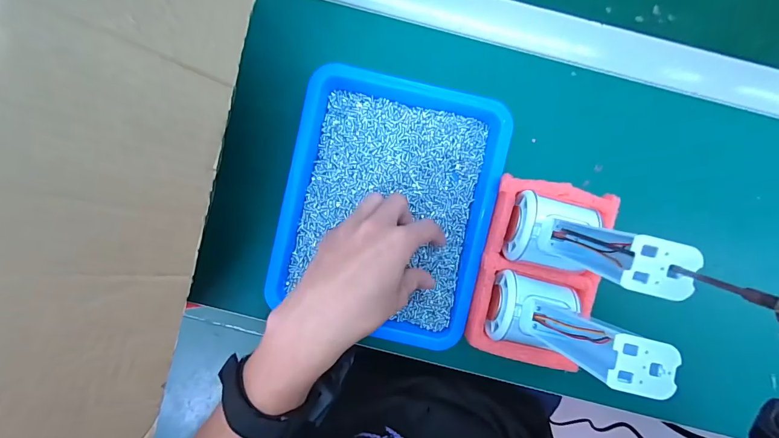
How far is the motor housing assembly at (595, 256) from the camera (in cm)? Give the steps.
Opposite edges: (516, 216), (703, 266)
Physical size: about 12.7 cm
Size in pixels = sqrt((703 - 516)^2 + (266 - 216)^2) = 194 px
Focal length: about 350 px
Distance from the camera = focal length * physical size / size in pixels = 350 * 12.7 / 194 = 22.9 cm
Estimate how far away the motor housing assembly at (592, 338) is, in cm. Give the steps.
Opposite edges: (495, 285), (681, 363)
Physical size: about 13.2 cm
Size in pixels = sqrt((681 - 495)^2 + (363 - 285)^2) = 202 px
Distance from the camera = focal length * physical size / size in pixels = 350 * 13.2 / 202 = 22.9 cm
